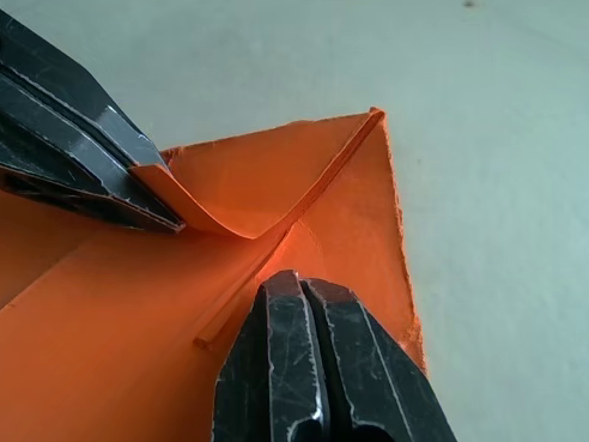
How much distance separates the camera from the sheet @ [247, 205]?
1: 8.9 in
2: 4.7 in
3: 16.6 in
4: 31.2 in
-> 2
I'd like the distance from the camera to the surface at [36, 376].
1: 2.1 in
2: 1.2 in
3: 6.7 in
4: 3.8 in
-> 4
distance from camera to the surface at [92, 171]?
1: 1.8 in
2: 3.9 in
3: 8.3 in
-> 2
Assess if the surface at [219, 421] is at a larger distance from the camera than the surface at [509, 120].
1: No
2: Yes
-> 1
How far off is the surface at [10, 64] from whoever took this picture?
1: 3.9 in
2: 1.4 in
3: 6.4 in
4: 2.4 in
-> 1
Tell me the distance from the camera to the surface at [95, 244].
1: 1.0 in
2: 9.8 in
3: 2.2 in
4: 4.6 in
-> 4
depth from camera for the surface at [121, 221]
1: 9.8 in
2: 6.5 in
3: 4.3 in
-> 3
